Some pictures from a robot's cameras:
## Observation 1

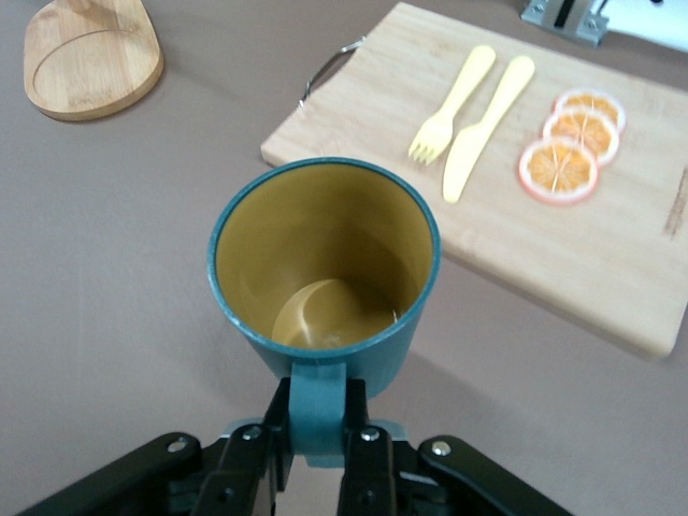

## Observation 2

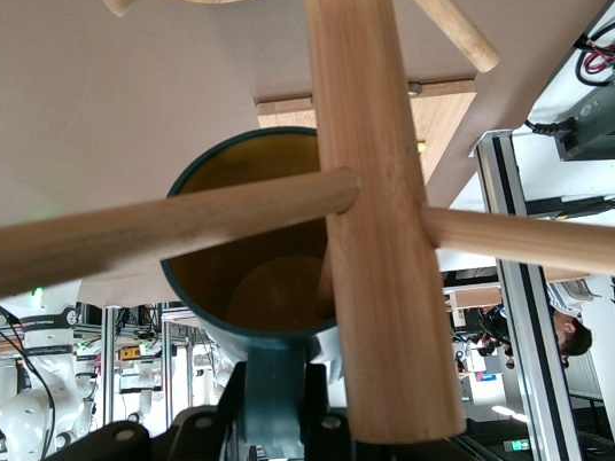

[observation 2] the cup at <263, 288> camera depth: 203 mm.
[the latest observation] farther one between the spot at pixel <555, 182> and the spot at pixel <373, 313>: The spot at pixel <555, 182>.
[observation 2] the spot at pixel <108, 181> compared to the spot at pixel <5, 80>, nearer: The spot at pixel <5, 80>.
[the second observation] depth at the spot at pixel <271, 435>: 126 mm.
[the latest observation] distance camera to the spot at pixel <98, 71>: 413 mm.
